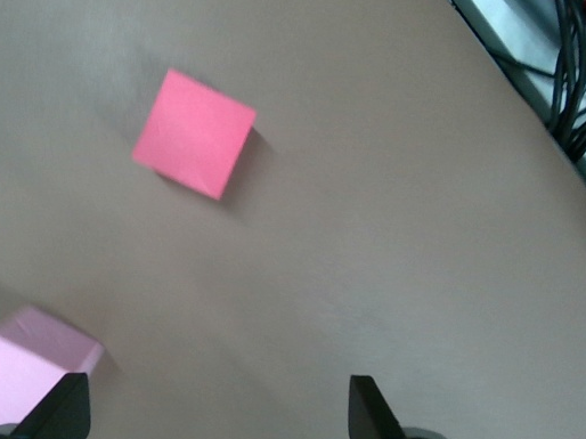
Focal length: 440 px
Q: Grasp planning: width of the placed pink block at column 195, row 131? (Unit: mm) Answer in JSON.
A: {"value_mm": 59}
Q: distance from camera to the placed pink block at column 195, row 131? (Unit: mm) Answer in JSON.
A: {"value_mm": 270}
